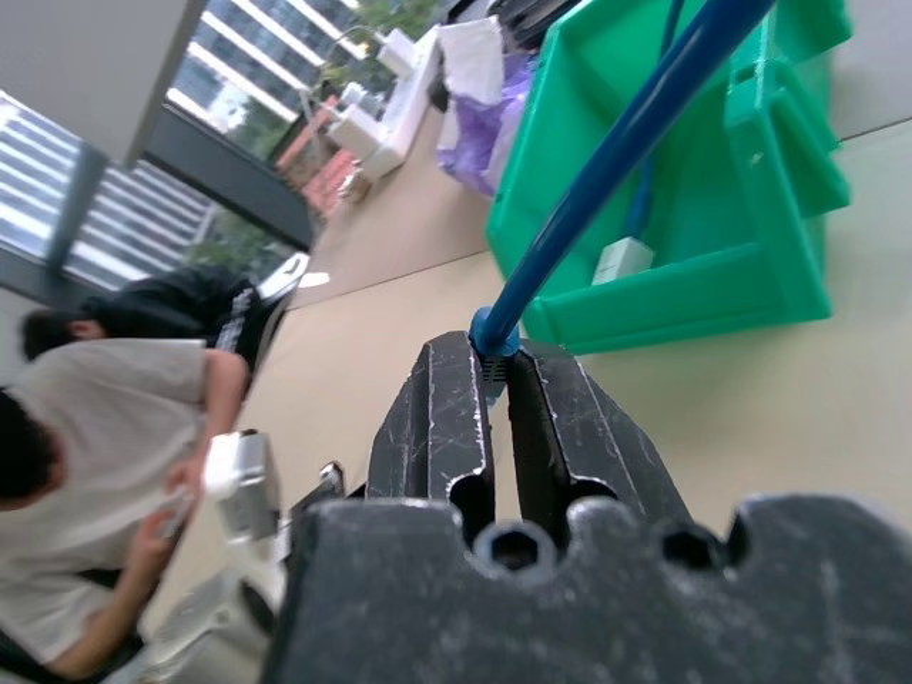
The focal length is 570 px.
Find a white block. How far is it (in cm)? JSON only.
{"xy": [623, 258], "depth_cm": 26.2}
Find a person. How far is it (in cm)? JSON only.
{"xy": [86, 426], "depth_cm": 92.0}
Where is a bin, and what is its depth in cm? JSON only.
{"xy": [671, 307], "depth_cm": 21.6}
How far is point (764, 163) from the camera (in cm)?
17.5
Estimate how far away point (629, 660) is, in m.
0.04
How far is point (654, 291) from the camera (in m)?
0.21
